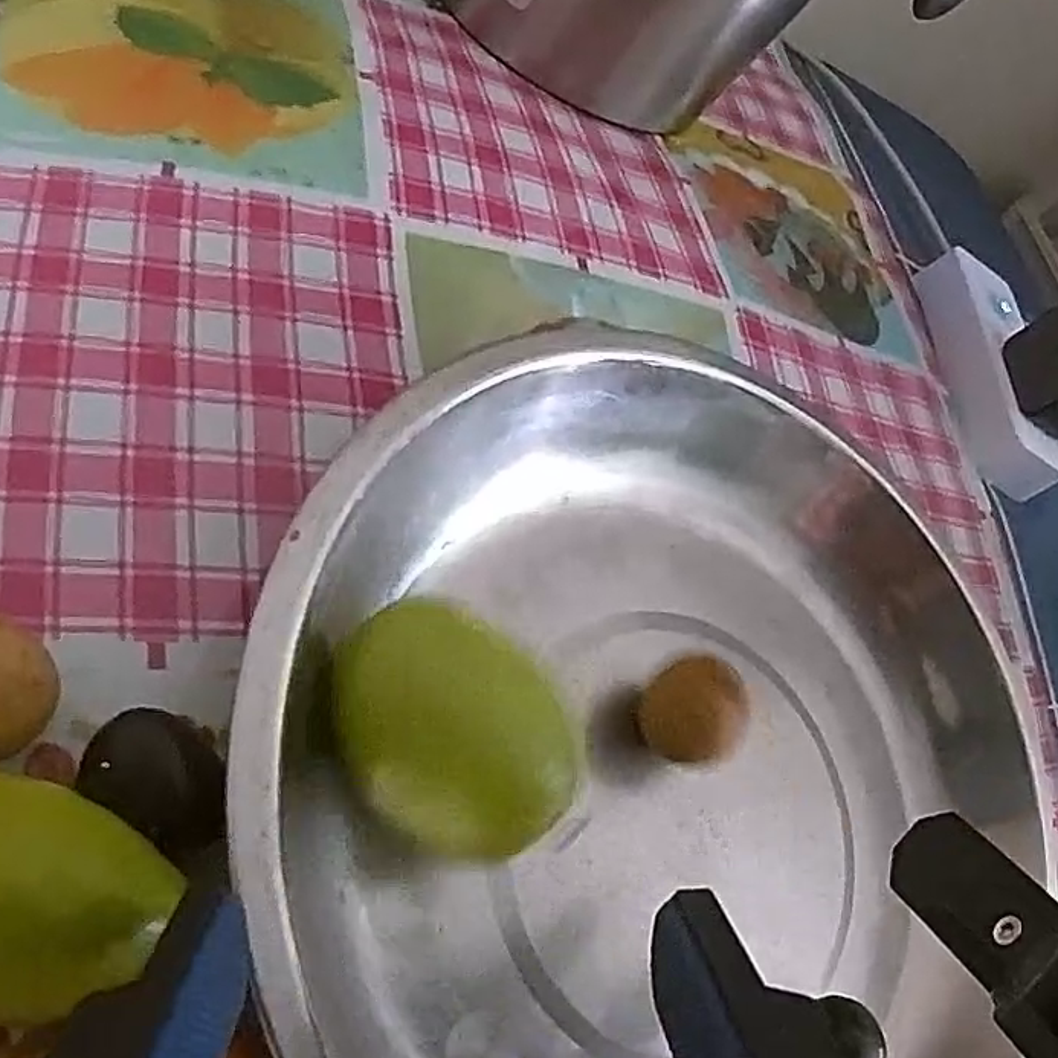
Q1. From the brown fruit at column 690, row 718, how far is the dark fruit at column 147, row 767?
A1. 0.118 meters

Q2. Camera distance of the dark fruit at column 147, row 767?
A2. 0.144 meters

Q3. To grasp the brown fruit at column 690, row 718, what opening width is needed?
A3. 0.026 meters

